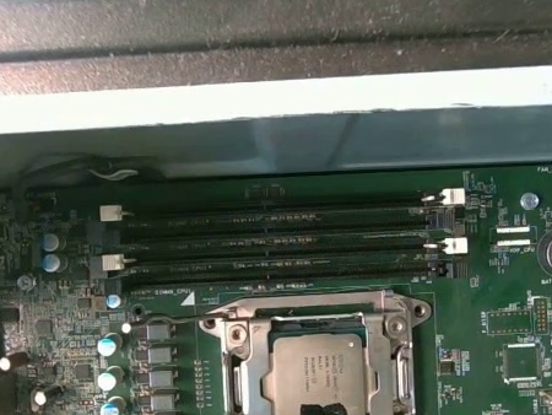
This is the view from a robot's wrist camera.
Along the camera's viewing axis, the spot at pixel column 547, row 230 is 21.2cm out.
The range from the camera to the cpu cover at column 231, row 365 is 21.0cm.
The distance from the camera to the spot at pixel column 84, row 270 is 21.8cm.
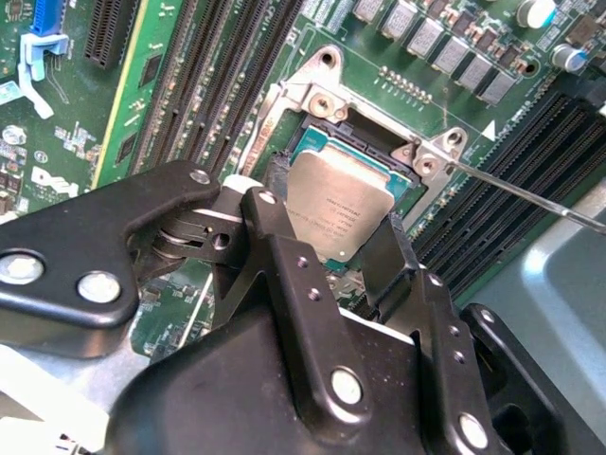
Along the camera's viewing axis, the cpu at column 343, row 199 is 14.7cm out.
The range from the camera to the spot at pixel column 311, row 297 is 7.7cm.
The distance from the camera to the spot at pixel column 484, row 230 is 16.1cm.
